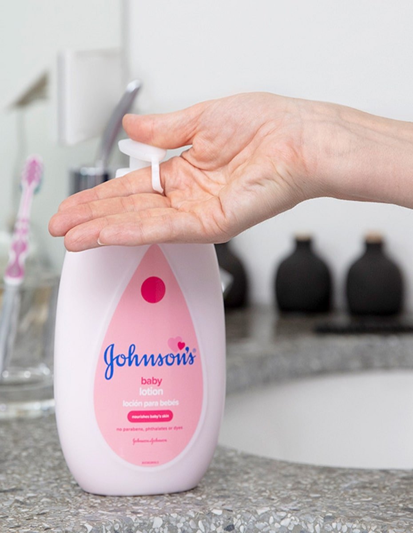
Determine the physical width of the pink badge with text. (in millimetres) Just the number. 62
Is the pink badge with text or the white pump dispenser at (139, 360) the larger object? white pump dispenser
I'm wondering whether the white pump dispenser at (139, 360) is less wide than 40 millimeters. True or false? false
